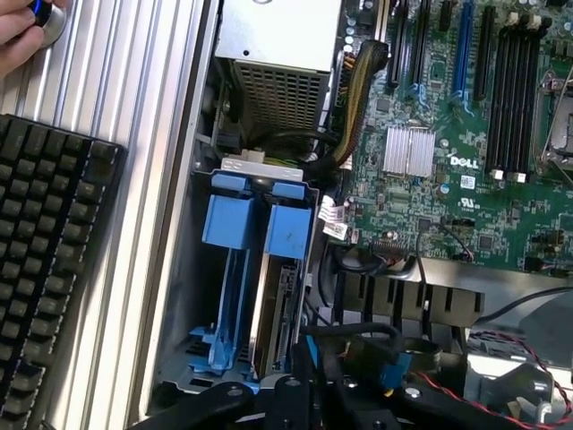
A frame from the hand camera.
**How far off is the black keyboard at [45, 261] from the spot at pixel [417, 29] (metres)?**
0.404 m

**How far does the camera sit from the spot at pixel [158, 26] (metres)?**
0.360 m

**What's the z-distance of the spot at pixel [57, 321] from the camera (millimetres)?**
309 mm

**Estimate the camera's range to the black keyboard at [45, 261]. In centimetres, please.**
31.2 cm

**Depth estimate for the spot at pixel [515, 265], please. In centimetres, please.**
31.5 cm

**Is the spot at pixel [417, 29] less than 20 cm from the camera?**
no

